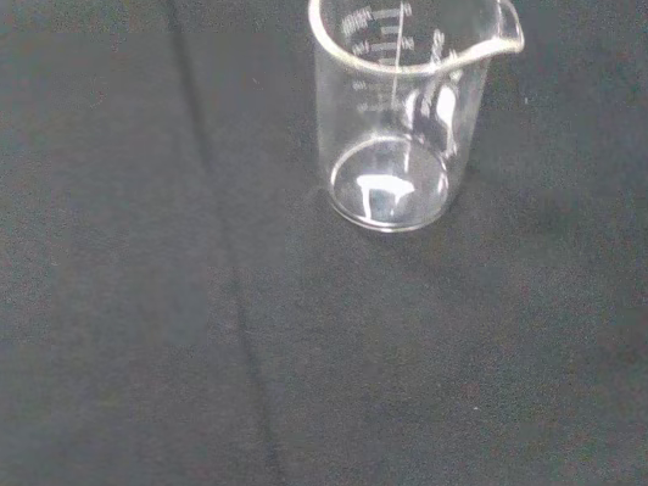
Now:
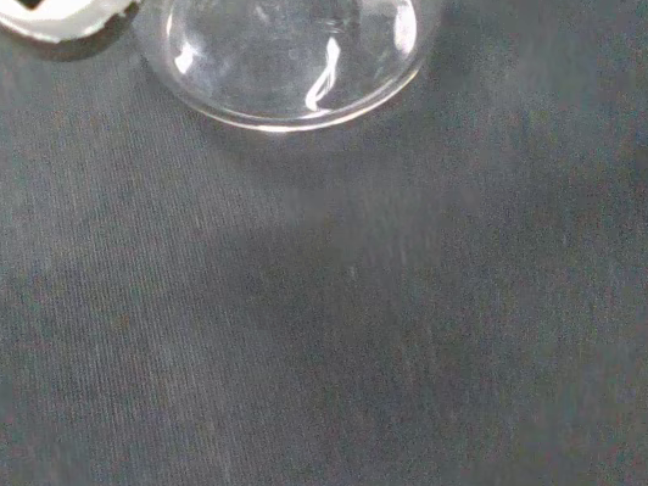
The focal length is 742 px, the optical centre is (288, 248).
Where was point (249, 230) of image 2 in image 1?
[376, 264]
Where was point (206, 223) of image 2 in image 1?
[354, 259]
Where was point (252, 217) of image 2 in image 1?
[378, 257]
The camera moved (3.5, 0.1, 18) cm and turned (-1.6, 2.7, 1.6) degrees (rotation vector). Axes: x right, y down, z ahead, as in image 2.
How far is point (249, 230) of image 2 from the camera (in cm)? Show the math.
Same point in image 1: (376, 264)
Lens distortion: small
Corrected for the turn = (376, 264) rotated by (1.6, -2.7, -1.6) degrees = (341, 241)
Disparity in x = 341 - 249 = 92 px
Pixels from centre = 341 - 288 = 53 px
Depth = (focal length * move right - pixels from centre * move ahead) / disparity = (742 * 3.5 - 53 * 18) / 92 = (2597 - 954) / 92 = 1643 / 92 = 17.9 cm
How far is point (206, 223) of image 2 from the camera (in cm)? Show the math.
Same point in image 1: (354, 259)
Lens distortion: small
Corrected for the turn = (354, 259) rotated by (1.6, -2.7, -1.6) degrees = (319, 237)
Disparity in x = 319 - 206 = 113 px
Pixels from centre = 319 - 288 = 31 px
Depth = (focal length * move right - pixels from centre * move ahead) / disparity = (742 * 3.5 - 31 * 18) / 113 = (2597 - 558) / 113 = 2039 / 113 = 18.0 cm
